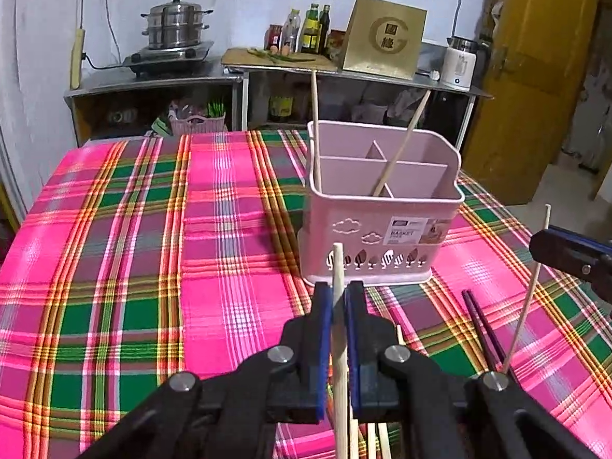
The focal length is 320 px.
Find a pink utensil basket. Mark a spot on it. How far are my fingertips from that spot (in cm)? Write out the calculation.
Where the fingertips would meet: pixel (335, 291), depth: about 13.1 cm
Pink utensil basket: pixel (391, 234), depth: about 29.3 cm
Ahead = object depth - fingertip depth = 29.3 - 13.1 = 16.2 cm
Right of the fingertips: about 5.1 cm
Down from the fingertips: about -1.0 cm
Straight-line distance = sqrt(ahead^2 + right^2 + down^2) = sqrt(16.2^2 + 5.1^2 + (-1.0)^2) = 17.0 cm
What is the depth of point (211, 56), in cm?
132.6
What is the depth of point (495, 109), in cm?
144.4
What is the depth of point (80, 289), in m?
0.246
